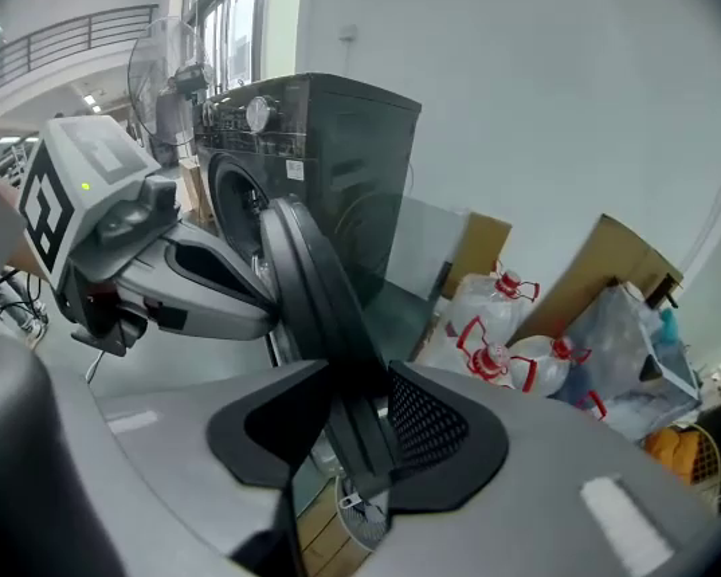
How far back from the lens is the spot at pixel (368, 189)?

48.5 centimeters

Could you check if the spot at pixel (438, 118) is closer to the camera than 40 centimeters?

nope

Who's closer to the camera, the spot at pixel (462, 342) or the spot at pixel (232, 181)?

the spot at pixel (462, 342)

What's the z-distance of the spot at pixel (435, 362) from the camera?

49.8 centimeters

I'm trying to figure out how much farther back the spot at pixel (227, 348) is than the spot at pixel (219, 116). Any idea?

46.3 centimeters

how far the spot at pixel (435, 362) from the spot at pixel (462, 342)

12.8 centimeters

